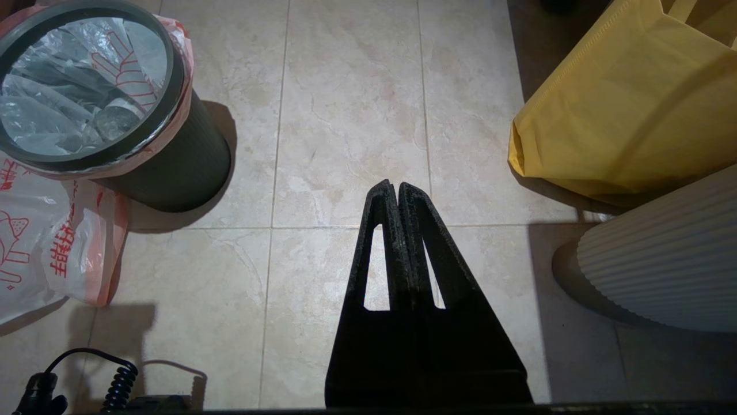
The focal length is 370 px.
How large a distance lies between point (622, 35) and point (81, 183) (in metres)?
0.871

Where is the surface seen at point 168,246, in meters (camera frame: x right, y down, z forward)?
(-0.382, 0.072, 0.694)

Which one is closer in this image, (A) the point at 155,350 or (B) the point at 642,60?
(B) the point at 642,60

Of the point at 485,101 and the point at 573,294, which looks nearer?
the point at 573,294

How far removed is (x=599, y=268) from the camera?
0.540 metres

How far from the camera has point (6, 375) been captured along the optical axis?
629 millimetres

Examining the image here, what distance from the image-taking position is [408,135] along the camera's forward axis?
2.482 feet

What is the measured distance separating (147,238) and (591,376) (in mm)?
834

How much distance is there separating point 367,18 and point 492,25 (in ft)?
0.930

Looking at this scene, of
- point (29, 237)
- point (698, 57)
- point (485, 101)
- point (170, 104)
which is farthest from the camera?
point (485, 101)

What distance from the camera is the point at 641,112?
0.475 meters

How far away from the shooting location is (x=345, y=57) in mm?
807

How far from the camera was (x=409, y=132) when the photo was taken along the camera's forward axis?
2.488 feet

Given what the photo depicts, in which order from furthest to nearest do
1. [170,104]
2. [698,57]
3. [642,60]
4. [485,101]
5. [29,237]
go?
[485,101], [29,237], [170,104], [642,60], [698,57]

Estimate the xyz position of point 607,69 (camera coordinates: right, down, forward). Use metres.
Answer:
(0.310, -0.182, 0.477)

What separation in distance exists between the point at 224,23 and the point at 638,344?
1.052 meters

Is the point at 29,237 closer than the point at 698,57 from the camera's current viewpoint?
No

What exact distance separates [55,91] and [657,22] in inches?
30.83

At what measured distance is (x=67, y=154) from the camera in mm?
462

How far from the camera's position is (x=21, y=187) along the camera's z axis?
24.42 inches

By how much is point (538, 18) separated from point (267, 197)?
72.3cm

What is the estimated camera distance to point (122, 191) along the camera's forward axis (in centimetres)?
59.7

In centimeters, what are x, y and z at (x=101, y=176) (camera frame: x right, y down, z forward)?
(-35.6, -4.3, 48.4)
